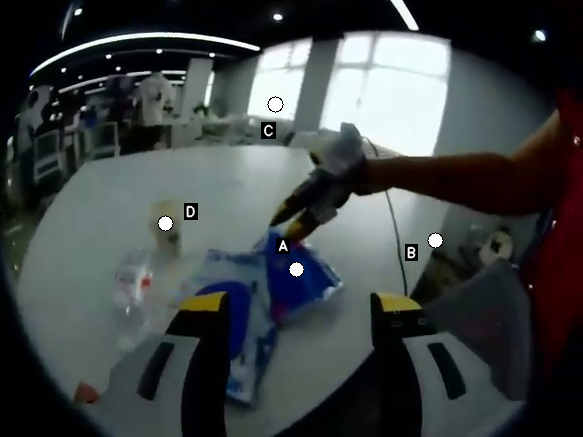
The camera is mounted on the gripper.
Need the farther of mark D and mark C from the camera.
mark C
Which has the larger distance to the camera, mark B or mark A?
mark B
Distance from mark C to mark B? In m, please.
approx. 3.87 m
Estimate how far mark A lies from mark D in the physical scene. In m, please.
approx. 0.20 m
